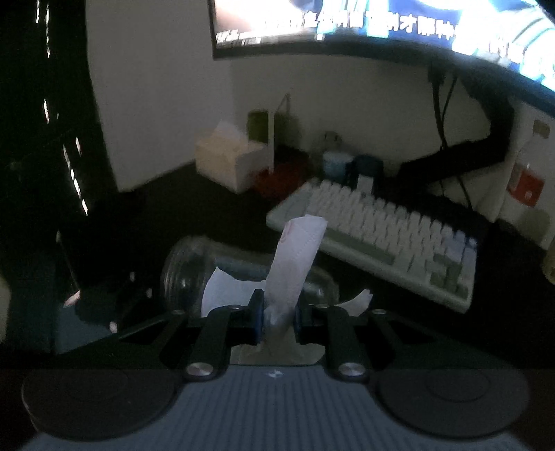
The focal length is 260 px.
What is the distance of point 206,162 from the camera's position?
0.52m

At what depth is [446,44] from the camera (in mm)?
170

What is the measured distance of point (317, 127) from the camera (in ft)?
2.06

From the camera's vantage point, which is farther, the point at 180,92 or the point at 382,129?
the point at 180,92

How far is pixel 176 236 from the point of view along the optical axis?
390 mm

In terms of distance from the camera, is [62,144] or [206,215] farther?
[62,144]

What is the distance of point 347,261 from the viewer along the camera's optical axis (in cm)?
33.9

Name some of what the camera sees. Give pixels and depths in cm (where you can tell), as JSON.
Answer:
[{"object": "tissue box", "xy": [228, 160], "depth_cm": 46.4}, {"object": "white tissue", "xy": [295, 263], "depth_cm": 11.7}, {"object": "monitor", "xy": [381, 24], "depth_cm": 20.1}, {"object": "white keyboard", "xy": [388, 239], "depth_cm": 33.9}, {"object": "bottle", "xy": [523, 180]}]

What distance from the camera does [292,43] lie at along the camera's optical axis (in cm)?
27.8

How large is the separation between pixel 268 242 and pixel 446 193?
39.8 centimetres

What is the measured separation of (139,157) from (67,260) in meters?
0.83

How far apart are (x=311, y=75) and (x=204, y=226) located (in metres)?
0.45

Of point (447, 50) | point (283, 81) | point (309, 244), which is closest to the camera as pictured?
point (309, 244)

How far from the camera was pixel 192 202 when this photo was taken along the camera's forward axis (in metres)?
0.47

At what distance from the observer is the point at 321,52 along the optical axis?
0.27m

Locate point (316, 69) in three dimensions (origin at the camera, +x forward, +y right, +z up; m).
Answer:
(0.537, 0.102, 0.385)

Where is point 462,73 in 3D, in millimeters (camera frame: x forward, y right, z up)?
(177, 193, 159)

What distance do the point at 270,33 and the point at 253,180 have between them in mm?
282
